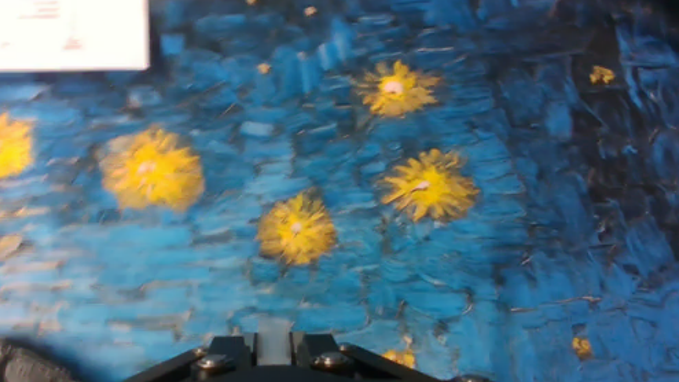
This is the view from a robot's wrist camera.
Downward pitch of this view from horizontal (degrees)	85°
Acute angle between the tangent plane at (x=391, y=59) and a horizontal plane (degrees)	0°
